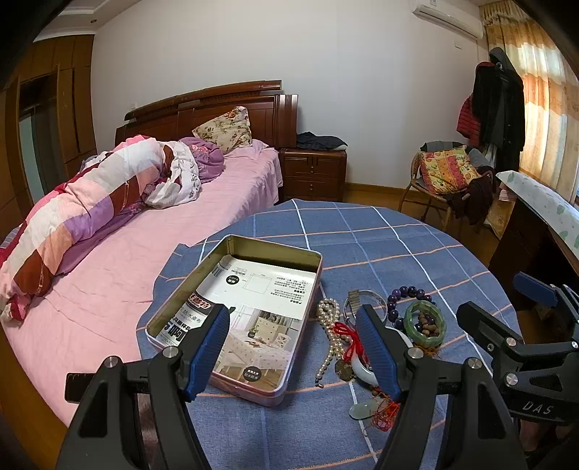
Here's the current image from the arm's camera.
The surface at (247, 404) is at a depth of 6.8 in.
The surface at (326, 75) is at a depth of 59.1 in.
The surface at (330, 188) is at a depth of 68.6 in.
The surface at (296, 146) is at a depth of 67.0 in.
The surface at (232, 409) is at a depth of 6.6 in.
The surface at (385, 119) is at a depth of 66.6 in.
